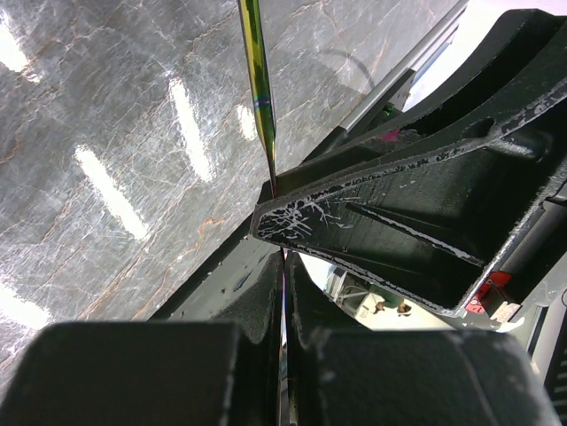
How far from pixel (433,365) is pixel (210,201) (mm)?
210 mm.

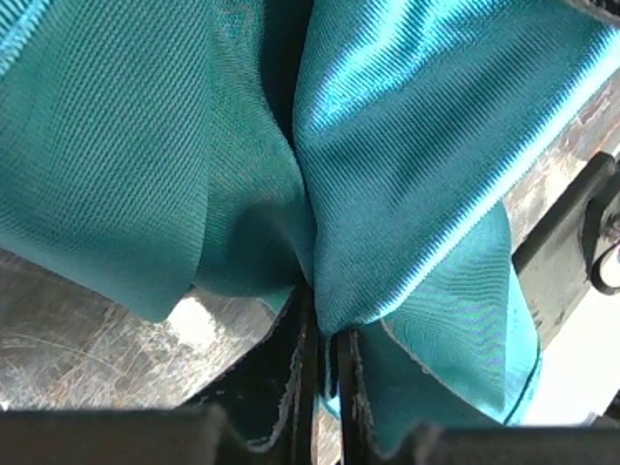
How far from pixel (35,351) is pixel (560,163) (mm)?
226 mm.

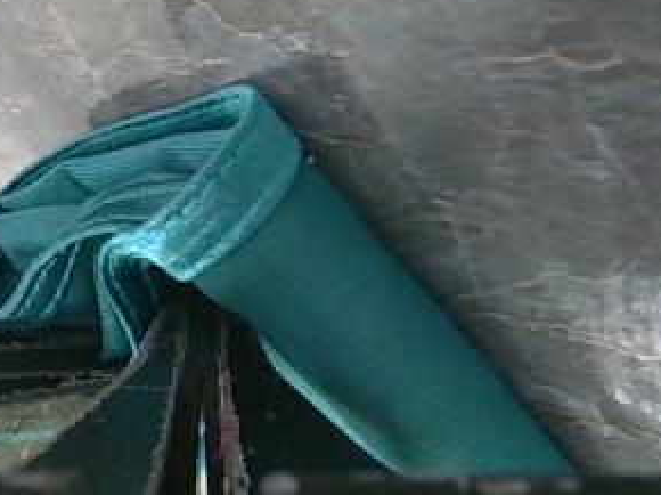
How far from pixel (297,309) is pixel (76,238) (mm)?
38 mm.

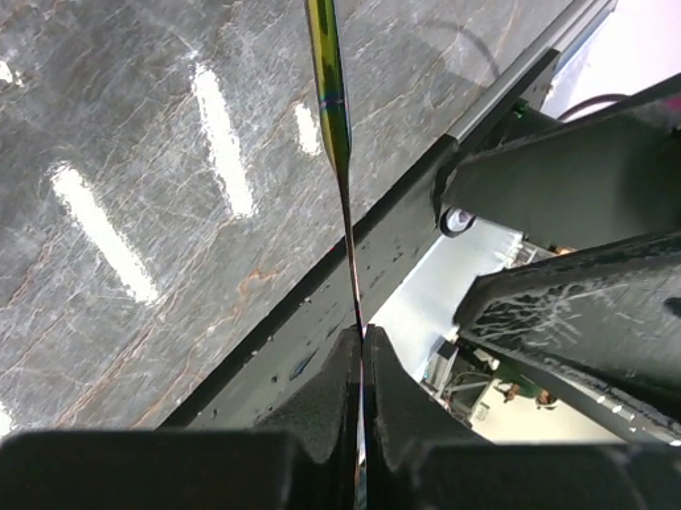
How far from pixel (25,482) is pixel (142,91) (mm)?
132 mm.

